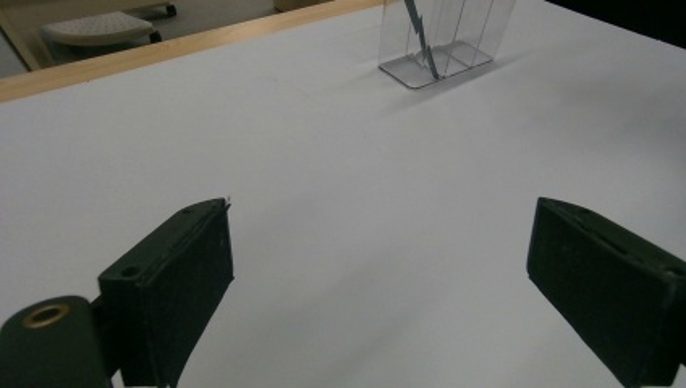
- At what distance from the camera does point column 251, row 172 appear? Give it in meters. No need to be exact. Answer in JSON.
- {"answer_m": 0.26}
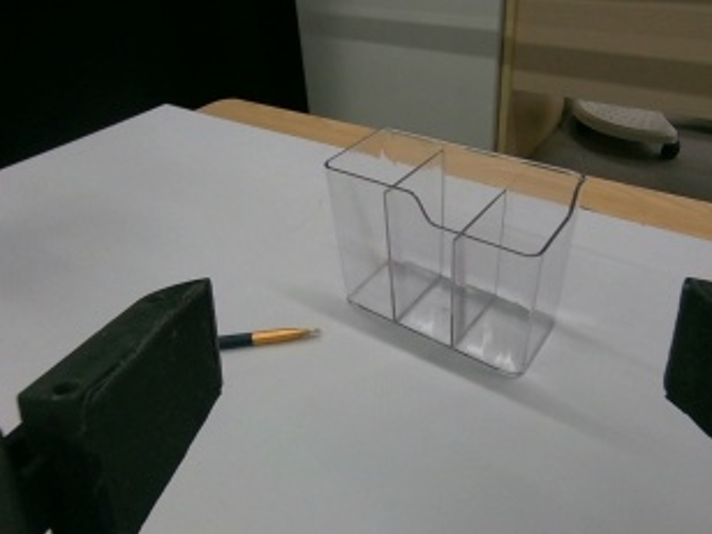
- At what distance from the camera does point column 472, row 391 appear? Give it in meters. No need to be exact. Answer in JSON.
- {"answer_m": 0.27}
